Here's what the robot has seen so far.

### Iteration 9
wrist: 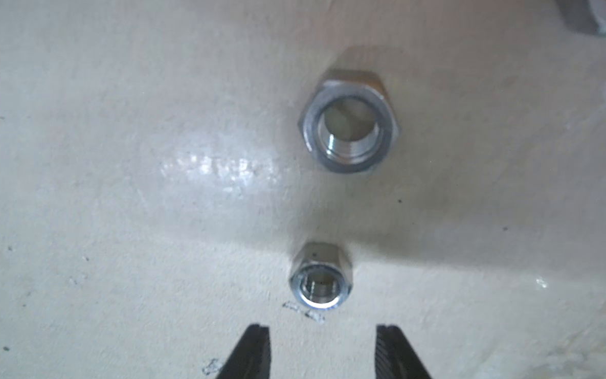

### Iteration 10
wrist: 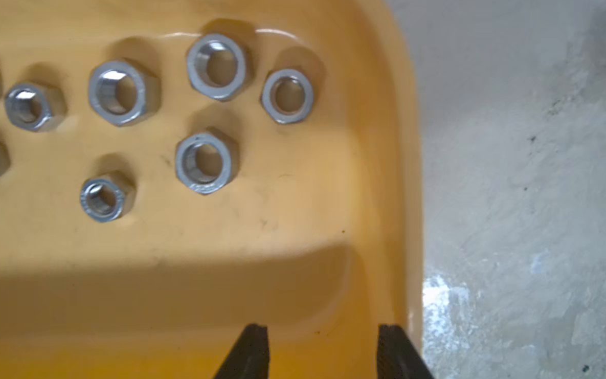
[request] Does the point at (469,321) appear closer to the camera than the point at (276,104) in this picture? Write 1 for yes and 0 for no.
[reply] 0
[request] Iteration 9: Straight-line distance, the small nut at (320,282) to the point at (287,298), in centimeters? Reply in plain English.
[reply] Somewhere around 2.2 cm.
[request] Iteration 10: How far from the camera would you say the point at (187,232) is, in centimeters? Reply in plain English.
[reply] Close to 17.0 cm.
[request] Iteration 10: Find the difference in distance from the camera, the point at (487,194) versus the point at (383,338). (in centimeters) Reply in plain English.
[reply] Depth difference is 6.6 cm.
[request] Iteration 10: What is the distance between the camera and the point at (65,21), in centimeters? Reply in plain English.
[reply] It's 14.3 cm away.
